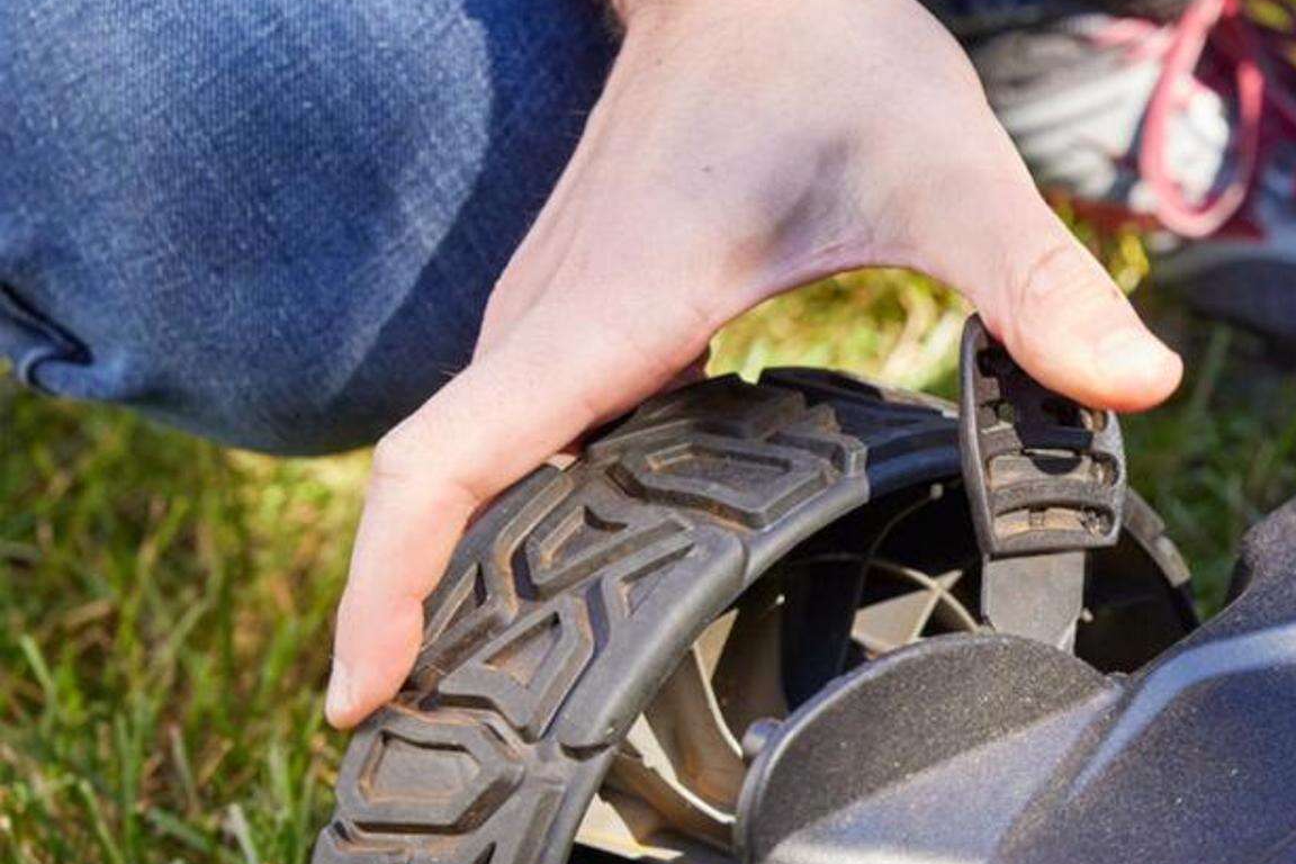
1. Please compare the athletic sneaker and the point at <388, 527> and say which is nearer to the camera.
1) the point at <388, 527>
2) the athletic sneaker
1) the point at <388, 527>
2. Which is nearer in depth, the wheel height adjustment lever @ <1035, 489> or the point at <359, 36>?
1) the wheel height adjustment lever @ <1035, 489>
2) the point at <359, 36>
1) the wheel height adjustment lever @ <1035, 489>
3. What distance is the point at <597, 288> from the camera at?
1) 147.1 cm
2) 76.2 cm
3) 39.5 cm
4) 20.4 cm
2) 76.2 cm
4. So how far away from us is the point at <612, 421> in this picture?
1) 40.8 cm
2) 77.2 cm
2) 77.2 cm
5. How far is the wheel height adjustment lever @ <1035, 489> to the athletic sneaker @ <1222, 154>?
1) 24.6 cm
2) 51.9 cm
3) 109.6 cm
2) 51.9 cm
